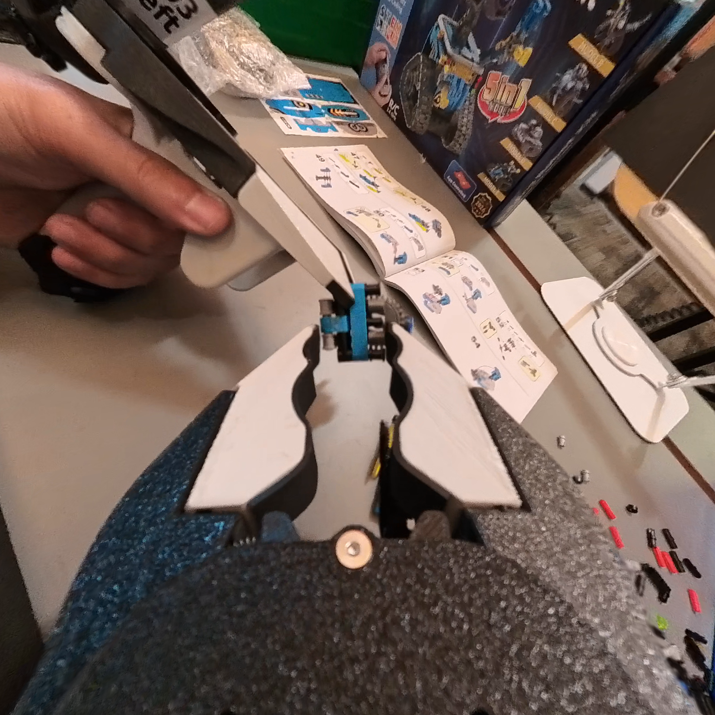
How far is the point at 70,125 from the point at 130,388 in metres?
0.12

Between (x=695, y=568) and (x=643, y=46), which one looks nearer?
(x=643, y=46)

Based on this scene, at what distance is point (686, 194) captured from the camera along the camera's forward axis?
27.2cm

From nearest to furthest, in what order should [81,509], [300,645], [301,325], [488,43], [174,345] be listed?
[300,645], [81,509], [174,345], [301,325], [488,43]

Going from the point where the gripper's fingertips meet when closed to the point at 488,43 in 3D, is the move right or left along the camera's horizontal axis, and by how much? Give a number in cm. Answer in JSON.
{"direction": "right", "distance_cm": 14.3}

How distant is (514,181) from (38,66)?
0.47 metres

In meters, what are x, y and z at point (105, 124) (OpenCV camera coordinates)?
(-0.097, -0.089, 0.115)

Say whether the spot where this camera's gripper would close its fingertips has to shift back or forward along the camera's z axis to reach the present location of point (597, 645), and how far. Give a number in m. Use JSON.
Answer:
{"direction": "back", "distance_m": 0.111}

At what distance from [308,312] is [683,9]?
1.225 ft

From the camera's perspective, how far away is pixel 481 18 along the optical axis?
321mm

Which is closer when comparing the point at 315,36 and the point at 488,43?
the point at 488,43

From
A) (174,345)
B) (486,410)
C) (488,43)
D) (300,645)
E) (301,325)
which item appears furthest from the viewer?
(488,43)

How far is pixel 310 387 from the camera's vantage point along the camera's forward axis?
0.349 feet

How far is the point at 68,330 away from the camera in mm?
172

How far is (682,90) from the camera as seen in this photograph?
274 millimetres

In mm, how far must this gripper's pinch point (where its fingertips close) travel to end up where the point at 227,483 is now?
100

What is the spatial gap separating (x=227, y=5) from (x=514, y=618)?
0.25 m

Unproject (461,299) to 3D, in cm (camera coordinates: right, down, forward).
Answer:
(10.7, -5.9, 30.7)

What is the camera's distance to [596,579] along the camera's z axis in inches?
2.01

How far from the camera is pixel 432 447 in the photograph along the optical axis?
0.07 m

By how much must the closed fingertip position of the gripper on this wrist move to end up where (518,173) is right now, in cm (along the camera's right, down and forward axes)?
(19.2, -20.4, 20.4)

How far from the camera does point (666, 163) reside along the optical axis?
0.28 meters

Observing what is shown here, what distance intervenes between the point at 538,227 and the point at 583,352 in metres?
0.24

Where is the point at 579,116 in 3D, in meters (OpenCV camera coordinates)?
(0.218, -0.238, 0.295)

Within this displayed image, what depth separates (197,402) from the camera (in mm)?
181

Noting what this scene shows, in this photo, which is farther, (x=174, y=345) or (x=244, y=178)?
(x=174, y=345)

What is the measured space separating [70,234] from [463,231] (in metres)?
0.39
